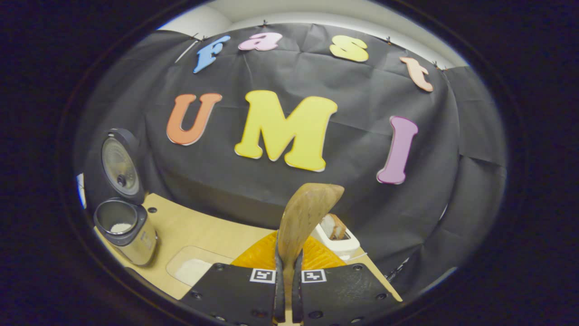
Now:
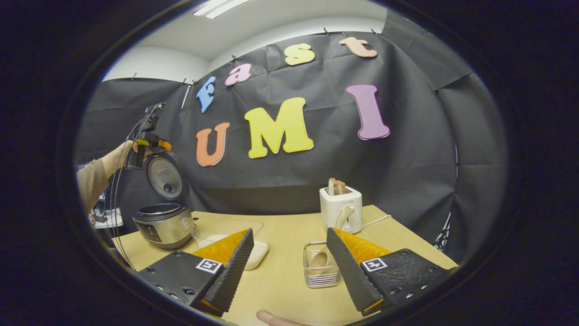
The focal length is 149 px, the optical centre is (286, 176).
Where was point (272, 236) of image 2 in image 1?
hidden
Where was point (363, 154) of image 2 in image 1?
[370, 193]
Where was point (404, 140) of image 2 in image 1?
[409, 188]
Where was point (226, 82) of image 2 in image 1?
[240, 46]
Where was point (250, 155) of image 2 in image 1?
[237, 150]
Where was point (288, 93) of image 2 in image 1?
[317, 87]
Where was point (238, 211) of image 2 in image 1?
[204, 211]
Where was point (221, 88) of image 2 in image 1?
[231, 51]
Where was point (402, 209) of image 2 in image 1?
[376, 248]
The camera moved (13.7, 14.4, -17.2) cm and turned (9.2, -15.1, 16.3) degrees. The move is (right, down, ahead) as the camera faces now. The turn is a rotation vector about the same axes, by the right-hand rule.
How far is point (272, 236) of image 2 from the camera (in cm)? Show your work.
Match in image 1: hidden, so can't triangulate
Depth by eye ≈ 50.8 cm
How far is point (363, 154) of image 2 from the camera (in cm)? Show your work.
Match in image 1: (370, 193)
Lens distortion: too large to triangulate
Depth by eye ≈ 57.9 cm
